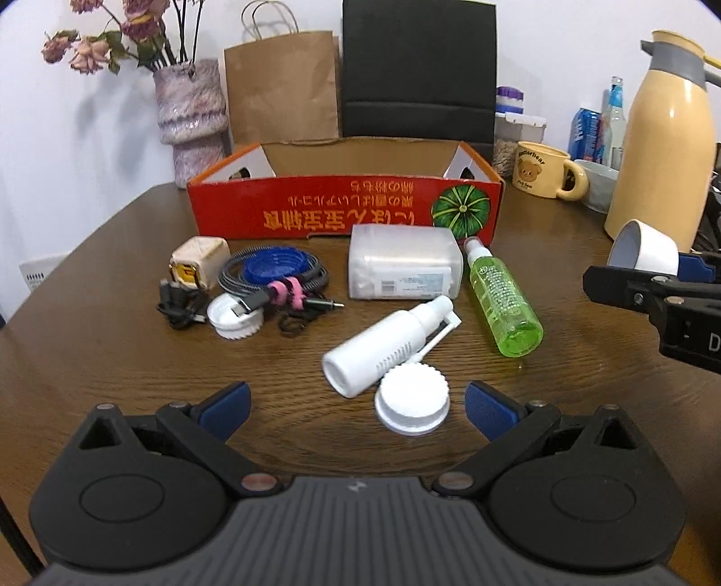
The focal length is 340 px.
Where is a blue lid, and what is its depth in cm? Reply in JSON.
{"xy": [274, 263], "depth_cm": 27.9}
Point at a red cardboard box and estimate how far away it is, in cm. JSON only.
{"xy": [279, 190], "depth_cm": 31.3}
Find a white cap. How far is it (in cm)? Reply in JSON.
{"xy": [411, 395], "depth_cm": 16.7}
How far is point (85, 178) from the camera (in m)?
0.61
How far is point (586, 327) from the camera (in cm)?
22.8
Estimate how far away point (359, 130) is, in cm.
49.9
